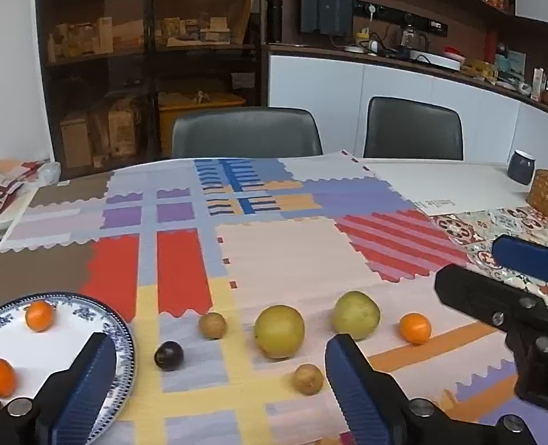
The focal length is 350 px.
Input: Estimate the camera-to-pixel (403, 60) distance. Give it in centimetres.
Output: 134
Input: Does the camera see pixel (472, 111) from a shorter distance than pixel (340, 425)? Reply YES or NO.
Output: NO
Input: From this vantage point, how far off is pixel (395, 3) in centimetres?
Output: 155
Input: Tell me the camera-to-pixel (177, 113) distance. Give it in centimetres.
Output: 126
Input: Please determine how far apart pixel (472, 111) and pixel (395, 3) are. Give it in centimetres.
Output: 70
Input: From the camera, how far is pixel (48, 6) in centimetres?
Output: 91
